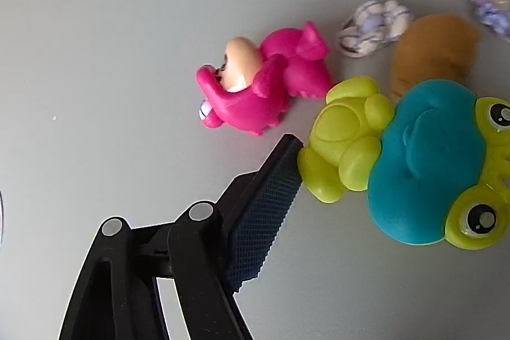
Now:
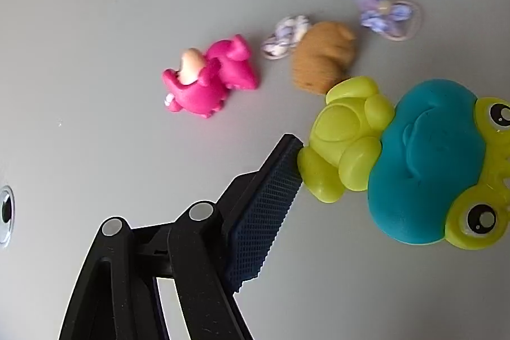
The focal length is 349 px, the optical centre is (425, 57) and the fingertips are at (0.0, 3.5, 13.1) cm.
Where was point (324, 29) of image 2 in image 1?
[441, 25]
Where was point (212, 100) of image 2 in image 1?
[268, 112]
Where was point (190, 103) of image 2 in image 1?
[236, 116]
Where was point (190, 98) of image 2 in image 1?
[237, 110]
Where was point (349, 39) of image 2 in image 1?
[471, 40]
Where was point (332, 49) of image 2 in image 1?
[453, 53]
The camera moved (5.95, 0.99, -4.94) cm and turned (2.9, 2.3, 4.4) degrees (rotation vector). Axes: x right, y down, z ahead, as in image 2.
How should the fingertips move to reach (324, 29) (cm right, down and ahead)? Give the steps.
Same point in image 1: (441, 25)
Lens distortion: small
With the camera's turn undone = (441, 25) rotated by (-2.9, -2.3, -4.4) degrees = (425, 42)
Shift in x = 425 − 324 = 101 px
Pixels from centre = 425 − 425 = 0 px
Depth = (focal length × move right − pixels from centre × move ahead) / shift = (349 × 5.95 − 0 × (-4.94)) / 101 = (2076.55 − 0) / 101 = 2076.55 / 101 = 20.6 cm
Right of the camera ≈ -6.2 cm
Down from the camera ≈ -1.7 cm
Offset = (right, down, depth) − fingertips = (-6.2, -1.7, 20.6) − (0.0, 3.5, 13.1) = (-6.2, -5.2, 7.5) cm
Between the fingers? no
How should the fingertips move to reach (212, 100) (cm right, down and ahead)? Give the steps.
Same point in image 1: (268, 112)
Lens distortion: large, but it mostly cancels out here
With the camera's turn undone = (268, 112) rotated by (-2.9, -2.3, -4.4) degrees = (255, 144)
Shift in y = 144 − 100 = 44 px
Pixels from centre = 144 − 57 = 87 px
Depth = (focal length × move down − pixels from centre × move ahead) / shift = (349 × 0.99 − 87 × (-4.94)) / 44 = (345.51 − (-429.78)) / 44 = 775.29 / 44 = 17.6 cm
Right of the camera ≈ -12.5 cm
Down from the camera ≈ 2.5 cm
Offset = (right, down, depth) − fingertips = (-12.5, 2.5, 17.6) − (0.0, 3.5, 13.1) = (-12.5, -1.0, 4.5) cm
Between the fingers? no
